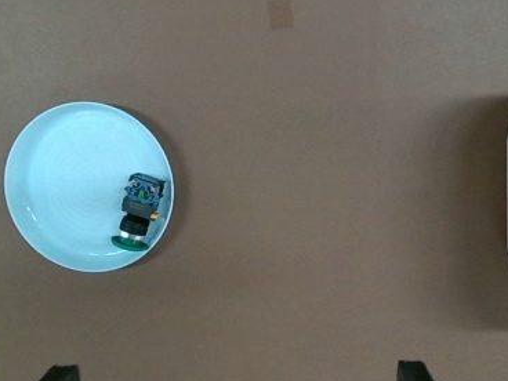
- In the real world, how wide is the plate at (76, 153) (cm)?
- Around 18.5 cm, I'd say.
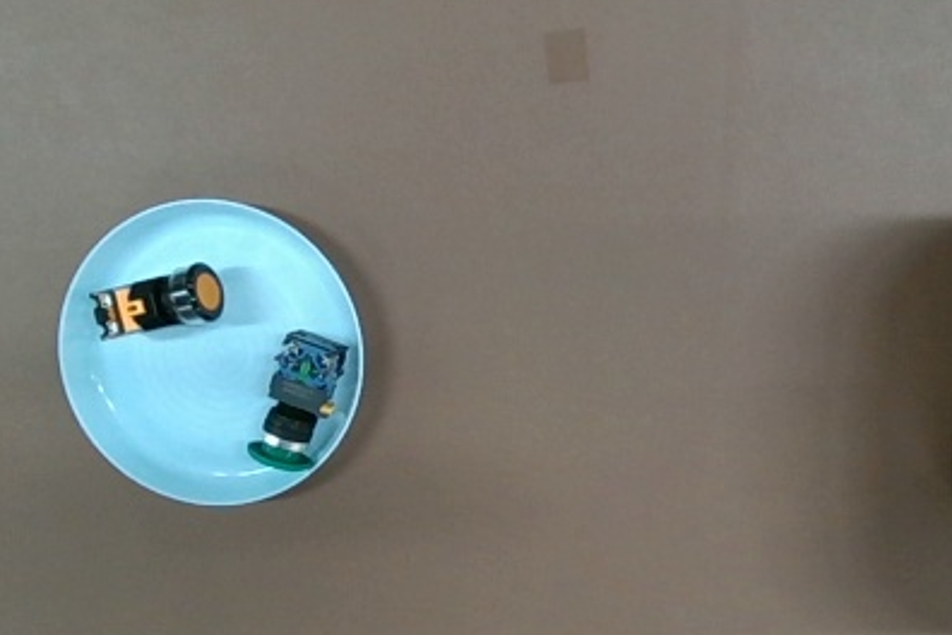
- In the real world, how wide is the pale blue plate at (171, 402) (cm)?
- Around 18.5 cm, I'd say.
